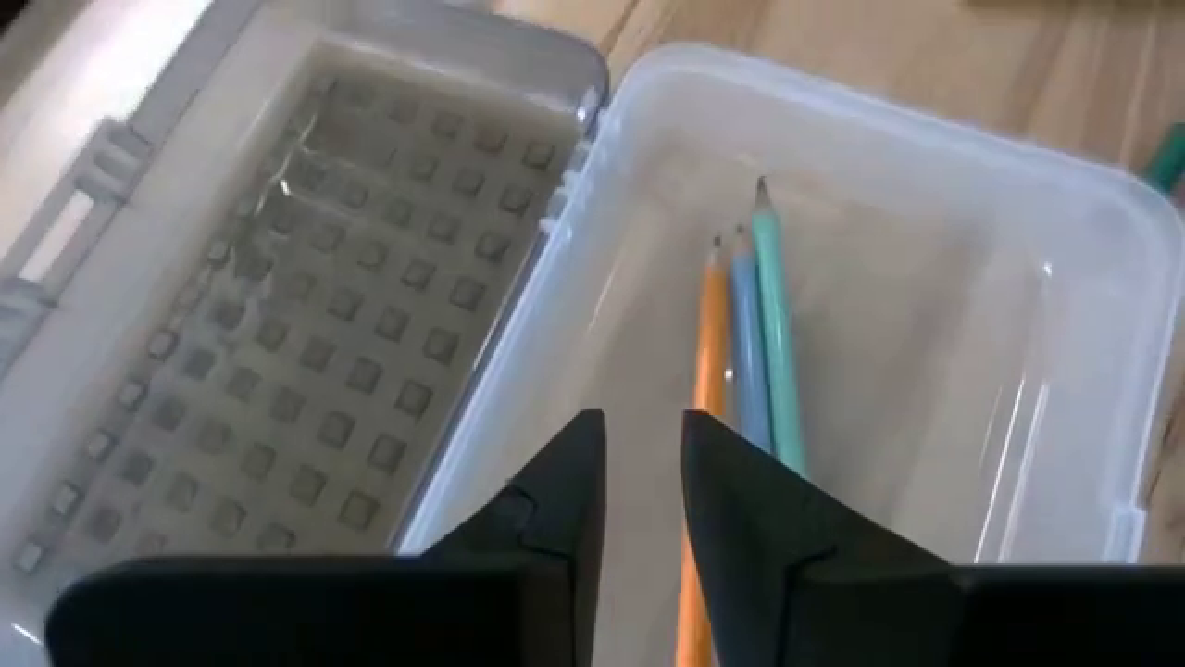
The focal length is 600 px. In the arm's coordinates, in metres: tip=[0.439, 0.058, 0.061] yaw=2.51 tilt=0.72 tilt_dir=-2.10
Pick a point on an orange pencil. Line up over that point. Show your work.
Orange pencil: pixel (710, 395)
Going straight down, the gripper lands at: (656, 482)
Offset right in the image ≈ 0.015 m
Offset up in the image ≈ 0.022 m
Image right, in the arm's axes = (cos(yaw), sin(yaw)) = (cos(2.51), sin(2.51)) = (-0.807, 0.590)
Image up, in the arm's axes = (-sin(yaw), cos(yaw)) = (-0.590, -0.807)
Move = offset right * image right + offset up * image up = 0.015 * (-0.807, 0.590) + 0.022 * (-0.590, -0.807) = (-0.025, -0.009) m
Goal = tip + move = (0.439, 0.058) + (-0.025, -0.009) = (0.414, 0.049) m
Distance to move = sqrt((-0.025)^2 + (-0.009)^2) = 0.027 m
Lined up before the move (within 0.02 m)? 0.027 >= 0.02, so no
